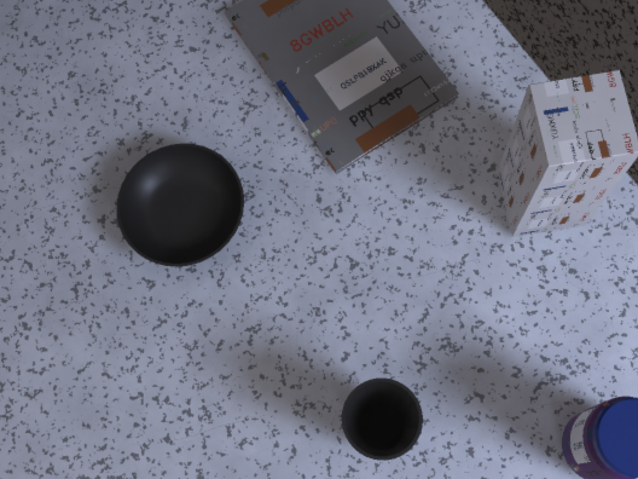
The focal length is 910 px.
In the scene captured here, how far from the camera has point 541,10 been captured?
1486 mm

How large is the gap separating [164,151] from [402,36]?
27.1cm

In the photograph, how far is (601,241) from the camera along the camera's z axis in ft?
2.88

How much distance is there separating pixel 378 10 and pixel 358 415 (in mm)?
418

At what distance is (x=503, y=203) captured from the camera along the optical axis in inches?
35.16

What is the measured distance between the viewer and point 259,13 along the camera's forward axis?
0.96 metres

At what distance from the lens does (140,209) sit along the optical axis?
0.90 meters

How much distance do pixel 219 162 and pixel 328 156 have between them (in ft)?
0.35

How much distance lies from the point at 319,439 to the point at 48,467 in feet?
0.84

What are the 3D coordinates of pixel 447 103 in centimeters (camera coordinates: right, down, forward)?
(13.1, -13.8, 92.4)

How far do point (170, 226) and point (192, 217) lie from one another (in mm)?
24

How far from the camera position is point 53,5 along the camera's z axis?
986 millimetres

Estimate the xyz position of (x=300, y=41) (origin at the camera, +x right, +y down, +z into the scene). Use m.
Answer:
(-0.019, -0.205, 0.944)

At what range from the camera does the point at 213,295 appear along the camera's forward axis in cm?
88.7

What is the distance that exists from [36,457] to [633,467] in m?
0.53

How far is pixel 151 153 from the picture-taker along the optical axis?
898mm

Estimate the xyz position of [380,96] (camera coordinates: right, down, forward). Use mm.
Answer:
(62, -145, 922)

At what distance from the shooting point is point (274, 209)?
2.974ft
